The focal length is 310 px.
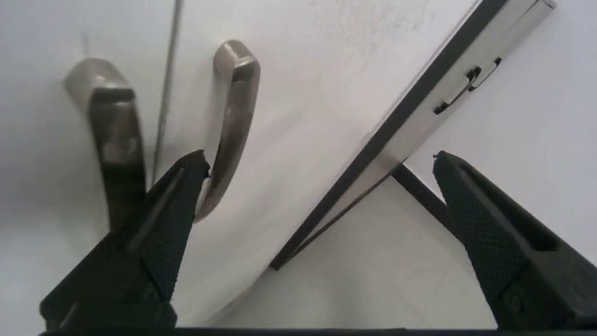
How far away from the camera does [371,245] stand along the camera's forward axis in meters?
0.964

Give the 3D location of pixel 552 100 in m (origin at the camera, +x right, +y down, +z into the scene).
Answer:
(0.677, -0.182, 0.793)

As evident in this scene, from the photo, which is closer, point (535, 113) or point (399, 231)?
point (535, 113)

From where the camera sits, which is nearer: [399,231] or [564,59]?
[564,59]

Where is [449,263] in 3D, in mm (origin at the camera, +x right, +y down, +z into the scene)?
(544, 337, 1075)

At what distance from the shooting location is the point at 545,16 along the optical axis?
72.4cm

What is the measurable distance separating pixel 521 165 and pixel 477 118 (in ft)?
0.628

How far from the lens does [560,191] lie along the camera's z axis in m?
0.861

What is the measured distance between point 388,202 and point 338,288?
420 mm

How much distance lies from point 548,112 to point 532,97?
0.058m

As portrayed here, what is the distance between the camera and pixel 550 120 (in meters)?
0.811

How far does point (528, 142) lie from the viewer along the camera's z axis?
2.823ft

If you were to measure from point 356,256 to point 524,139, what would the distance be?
0.591 m

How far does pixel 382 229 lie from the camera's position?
103.1cm

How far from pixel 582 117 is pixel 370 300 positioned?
73.3cm

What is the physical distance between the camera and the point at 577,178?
82.6 centimetres

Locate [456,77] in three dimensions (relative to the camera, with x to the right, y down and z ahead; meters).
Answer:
(0.259, -0.148, 0.489)

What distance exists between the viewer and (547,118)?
2.668 ft

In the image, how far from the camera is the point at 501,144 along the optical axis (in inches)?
35.56

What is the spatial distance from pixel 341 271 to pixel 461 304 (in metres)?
0.453
